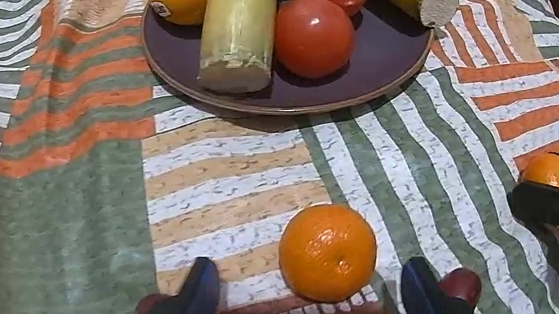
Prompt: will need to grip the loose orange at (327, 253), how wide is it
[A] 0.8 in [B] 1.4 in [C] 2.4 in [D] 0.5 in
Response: B

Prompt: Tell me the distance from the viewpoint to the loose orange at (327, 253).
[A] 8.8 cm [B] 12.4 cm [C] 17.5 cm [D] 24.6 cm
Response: B

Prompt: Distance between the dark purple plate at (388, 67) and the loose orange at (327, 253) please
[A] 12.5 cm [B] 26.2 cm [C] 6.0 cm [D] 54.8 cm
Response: A

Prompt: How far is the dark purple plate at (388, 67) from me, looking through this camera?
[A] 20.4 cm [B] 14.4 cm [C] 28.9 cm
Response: A

